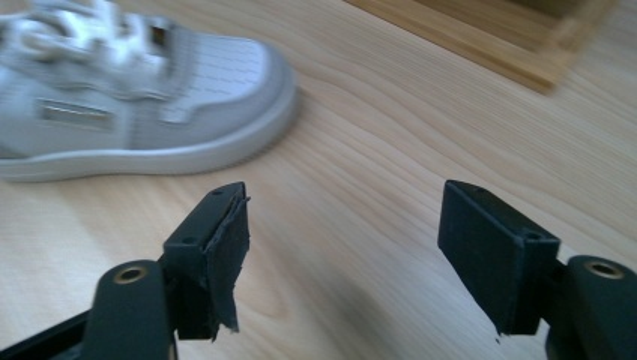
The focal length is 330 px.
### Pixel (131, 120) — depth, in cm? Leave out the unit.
14.3

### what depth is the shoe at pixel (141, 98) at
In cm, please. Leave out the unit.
14.1

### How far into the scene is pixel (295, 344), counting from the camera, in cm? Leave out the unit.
12.4

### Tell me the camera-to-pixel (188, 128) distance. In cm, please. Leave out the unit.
14.7

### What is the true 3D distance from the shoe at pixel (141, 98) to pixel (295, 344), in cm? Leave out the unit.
12.1

